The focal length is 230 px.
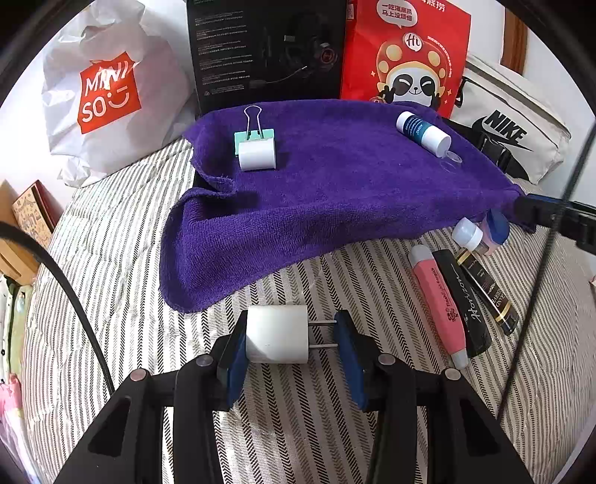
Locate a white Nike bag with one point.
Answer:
[514,130]

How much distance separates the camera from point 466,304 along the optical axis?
11.5 centimetres

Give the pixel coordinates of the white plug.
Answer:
(276, 340)

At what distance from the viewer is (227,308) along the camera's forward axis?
129mm

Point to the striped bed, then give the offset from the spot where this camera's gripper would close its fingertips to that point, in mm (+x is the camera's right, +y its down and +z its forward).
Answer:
[112,242], offset (-165, -49, 30)

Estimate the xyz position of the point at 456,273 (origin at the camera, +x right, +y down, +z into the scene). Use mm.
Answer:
(112, 11, 129)

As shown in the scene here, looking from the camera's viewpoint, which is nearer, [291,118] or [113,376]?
[113,376]

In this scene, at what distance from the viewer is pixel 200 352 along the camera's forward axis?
113mm

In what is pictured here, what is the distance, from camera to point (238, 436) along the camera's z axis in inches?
3.45

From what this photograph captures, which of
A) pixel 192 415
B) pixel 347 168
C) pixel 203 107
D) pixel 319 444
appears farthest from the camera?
pixel 203 107

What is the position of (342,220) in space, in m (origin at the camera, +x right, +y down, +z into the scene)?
(0.028, -0.022, 0.131)

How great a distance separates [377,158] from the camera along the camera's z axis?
21.6cm

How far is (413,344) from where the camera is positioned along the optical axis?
0.376ft

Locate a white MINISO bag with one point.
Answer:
(108, 93)

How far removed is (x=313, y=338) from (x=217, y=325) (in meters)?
0.055

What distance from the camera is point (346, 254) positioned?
150 mm

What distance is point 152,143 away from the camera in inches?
9.10

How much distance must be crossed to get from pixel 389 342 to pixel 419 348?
0.020 meters

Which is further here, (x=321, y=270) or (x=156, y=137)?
(x=156, y=137)

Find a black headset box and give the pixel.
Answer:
(268, 52)

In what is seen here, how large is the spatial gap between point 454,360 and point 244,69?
0.373 metres

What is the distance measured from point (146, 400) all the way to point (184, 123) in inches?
13.08

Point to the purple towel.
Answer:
(335, 194)
